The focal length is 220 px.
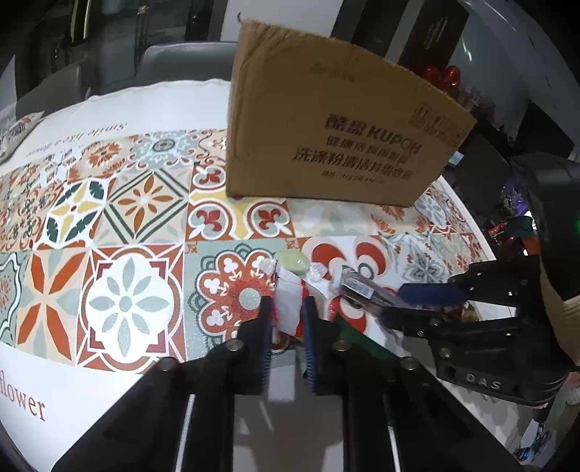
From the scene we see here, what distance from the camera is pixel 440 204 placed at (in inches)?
11.84

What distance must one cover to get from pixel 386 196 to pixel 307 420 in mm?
230

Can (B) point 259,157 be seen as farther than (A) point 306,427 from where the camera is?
Yes

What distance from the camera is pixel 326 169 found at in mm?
185

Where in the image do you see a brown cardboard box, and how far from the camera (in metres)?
[326, 123], 0.144 metres

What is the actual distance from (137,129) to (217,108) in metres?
0.138

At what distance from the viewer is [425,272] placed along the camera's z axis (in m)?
0.204

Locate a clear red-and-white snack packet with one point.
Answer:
(289, 305)

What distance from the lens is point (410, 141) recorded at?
0.535 ft

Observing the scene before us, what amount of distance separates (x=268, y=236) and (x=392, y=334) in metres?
0.130

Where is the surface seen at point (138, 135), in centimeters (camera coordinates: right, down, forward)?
(-20.7, -15.4, 23.0)

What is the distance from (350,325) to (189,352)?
4.29 inches

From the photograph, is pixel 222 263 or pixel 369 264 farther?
pixel 369 264

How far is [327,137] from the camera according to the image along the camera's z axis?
0.155 m

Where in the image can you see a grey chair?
[178, 65]

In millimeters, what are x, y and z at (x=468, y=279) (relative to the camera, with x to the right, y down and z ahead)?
(139, 25, 128)

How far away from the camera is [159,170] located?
19.8 cm

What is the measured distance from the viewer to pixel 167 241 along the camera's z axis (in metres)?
0.157

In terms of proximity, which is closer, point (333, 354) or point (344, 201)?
point (333, 354)

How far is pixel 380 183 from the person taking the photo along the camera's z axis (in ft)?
0.691
